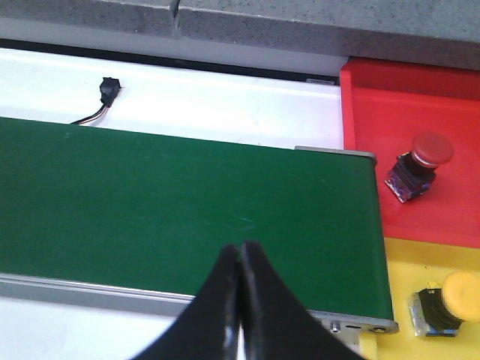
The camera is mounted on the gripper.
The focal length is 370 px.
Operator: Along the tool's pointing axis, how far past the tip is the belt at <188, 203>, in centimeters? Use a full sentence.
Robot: The axial distance from the jaws to the belt at <188, 203> is 18.5cm.
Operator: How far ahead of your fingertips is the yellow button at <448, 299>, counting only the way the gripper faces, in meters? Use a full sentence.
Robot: The fingertips would draw even with the yellow button at <448, 299> after a forward move of 0.121m.
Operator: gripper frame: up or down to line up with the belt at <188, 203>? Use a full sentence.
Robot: In the gripper's frame, the vertical direction toward the belt at <188, 203> is down.
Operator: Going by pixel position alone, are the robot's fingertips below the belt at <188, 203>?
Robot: Yes.
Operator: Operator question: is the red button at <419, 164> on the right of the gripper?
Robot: Yes.
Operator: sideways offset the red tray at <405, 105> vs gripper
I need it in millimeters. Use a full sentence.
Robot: The side offset from the fingertips to the red tray at <405, 105> works out to 216mm to the right.
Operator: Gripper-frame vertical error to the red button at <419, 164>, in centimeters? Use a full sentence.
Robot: The up/down offset of the red button at <419, 164> from the tool axis, in the gripper frame, is 4.5cm down.
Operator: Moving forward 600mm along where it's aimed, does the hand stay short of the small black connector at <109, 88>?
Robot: No.
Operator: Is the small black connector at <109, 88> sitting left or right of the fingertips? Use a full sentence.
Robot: Compared with the jaws, the small black connector at <109, 88> is off to the left.
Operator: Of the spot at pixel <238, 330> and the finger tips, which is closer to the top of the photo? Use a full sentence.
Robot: The finger tips are nearer the top of the photo than the spot at pixel <238, 330>.
